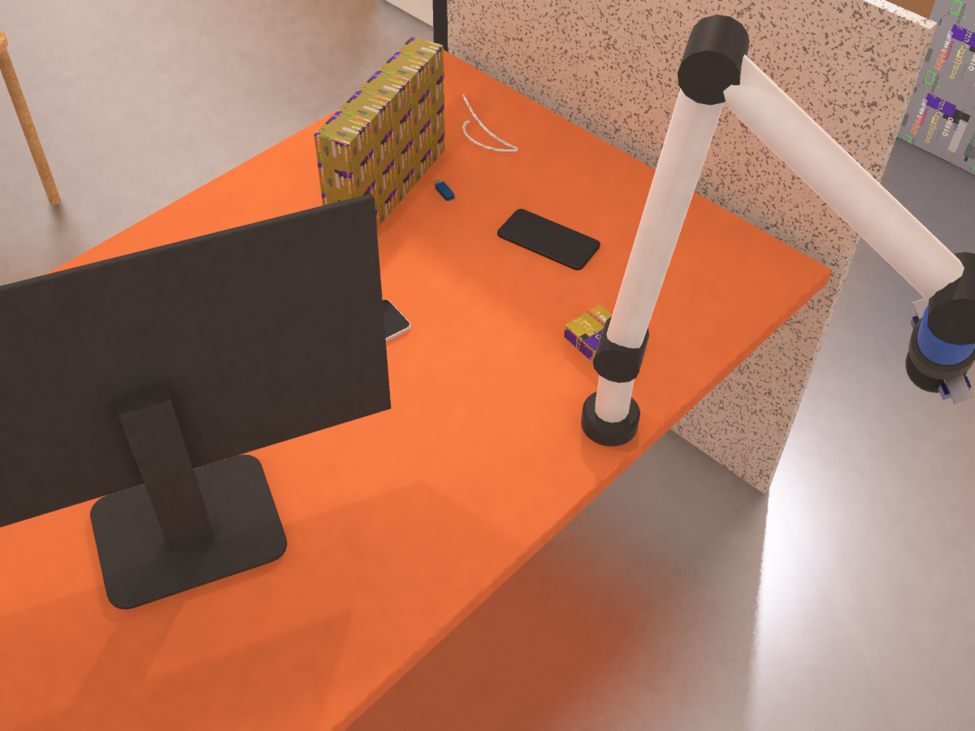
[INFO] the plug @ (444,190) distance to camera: 181 cm
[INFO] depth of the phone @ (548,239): 174 cm
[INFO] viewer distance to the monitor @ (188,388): 120 cm
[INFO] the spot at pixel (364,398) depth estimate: 133 cm
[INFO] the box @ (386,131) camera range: 167 cm
